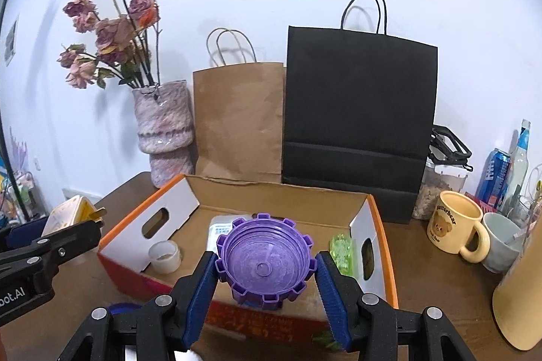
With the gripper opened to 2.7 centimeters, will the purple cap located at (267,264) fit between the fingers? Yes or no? No.
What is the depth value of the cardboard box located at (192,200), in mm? It's about 402 millimeters away.
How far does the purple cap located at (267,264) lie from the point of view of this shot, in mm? That's 115 millimeters.
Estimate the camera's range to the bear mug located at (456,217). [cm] It's about 27 centimeters away.
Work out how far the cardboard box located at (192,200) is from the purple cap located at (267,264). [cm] I get 32 centimeters.
